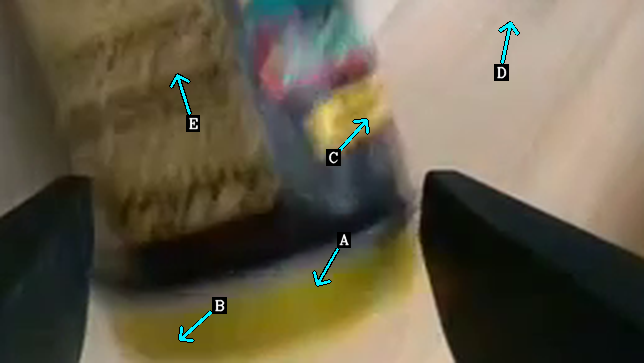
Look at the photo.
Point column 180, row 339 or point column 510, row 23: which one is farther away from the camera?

Point column 510, row 23

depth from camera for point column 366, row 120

Approx. 4.5 inches

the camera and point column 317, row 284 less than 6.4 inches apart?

Yes

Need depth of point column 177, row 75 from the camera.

Approx. 3.9 inches

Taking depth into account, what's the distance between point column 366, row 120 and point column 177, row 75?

Approx. 1.1 inches

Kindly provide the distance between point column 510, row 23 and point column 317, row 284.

Approx. 3.8 inches

